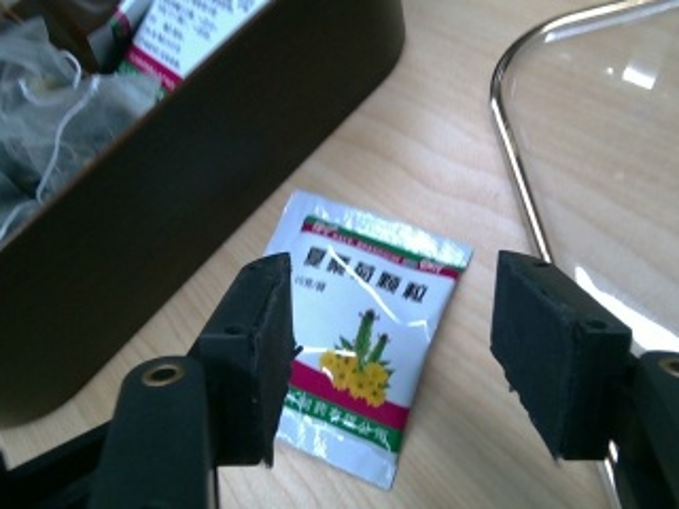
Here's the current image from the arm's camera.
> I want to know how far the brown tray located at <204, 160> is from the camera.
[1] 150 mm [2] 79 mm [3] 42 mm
1
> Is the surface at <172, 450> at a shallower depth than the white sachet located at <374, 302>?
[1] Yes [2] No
1
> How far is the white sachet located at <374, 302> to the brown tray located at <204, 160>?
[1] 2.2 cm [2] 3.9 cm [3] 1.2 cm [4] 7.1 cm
4
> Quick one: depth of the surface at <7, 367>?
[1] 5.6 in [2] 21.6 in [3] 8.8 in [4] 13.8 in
1
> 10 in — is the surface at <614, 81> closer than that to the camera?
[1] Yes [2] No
1
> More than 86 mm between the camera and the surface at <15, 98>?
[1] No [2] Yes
2
